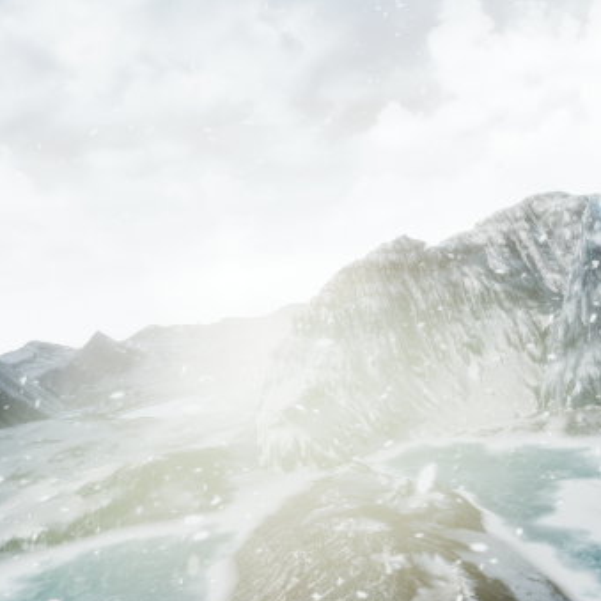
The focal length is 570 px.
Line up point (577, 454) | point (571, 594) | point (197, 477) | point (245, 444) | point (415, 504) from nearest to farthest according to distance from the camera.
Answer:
1. point (571, 594)
2. point (415, 504)
3. point (577, 454)
4. point (197, 477)
5. point (245, 444)

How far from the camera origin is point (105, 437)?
65.7ft

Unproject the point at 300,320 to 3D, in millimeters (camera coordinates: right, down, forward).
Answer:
(-48, 706, 17979)

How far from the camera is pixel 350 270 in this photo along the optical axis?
1827 cm

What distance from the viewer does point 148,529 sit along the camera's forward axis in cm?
1073

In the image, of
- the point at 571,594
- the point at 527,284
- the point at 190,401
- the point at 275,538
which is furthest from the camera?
the point at 190,401

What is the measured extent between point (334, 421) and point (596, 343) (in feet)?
22.1

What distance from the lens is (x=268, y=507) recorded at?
1081cm

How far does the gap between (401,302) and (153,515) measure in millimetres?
9866

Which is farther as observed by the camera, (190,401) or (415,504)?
(190,401)

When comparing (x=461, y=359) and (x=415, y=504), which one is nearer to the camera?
(x=415, y=504)

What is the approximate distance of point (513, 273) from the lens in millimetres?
18747

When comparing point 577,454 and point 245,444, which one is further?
point 245,444

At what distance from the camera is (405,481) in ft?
35.8

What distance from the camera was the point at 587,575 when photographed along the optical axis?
718cm

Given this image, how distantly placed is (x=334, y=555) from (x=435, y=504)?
2417mm

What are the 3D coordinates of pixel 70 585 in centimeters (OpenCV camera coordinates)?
(-396, 493, 918)

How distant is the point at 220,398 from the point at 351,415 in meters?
13.6

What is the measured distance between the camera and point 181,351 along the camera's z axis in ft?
147

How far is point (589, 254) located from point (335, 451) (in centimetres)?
928

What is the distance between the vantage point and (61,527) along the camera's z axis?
11.1m

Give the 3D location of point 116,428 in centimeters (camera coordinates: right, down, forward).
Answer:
(-711, 498, 2107)

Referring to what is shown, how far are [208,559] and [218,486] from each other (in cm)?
287
